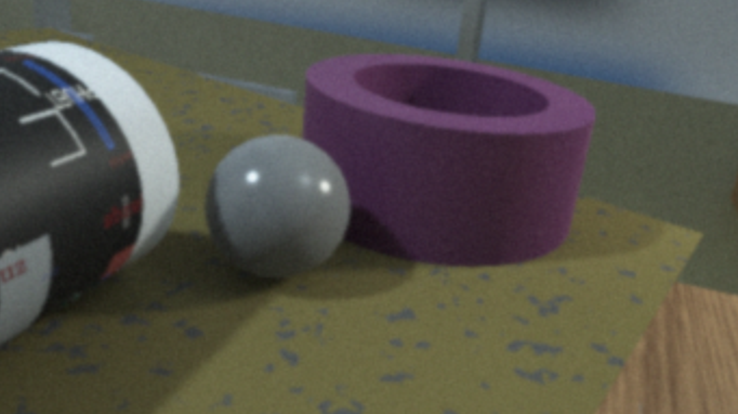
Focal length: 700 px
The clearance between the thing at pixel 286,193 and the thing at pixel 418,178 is 10 millimeters.
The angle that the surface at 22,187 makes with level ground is 64°.
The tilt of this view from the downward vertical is 66°.
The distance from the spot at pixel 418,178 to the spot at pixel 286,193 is 49 millimeters.
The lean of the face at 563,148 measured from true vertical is 0°.
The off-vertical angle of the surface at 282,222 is 12°.
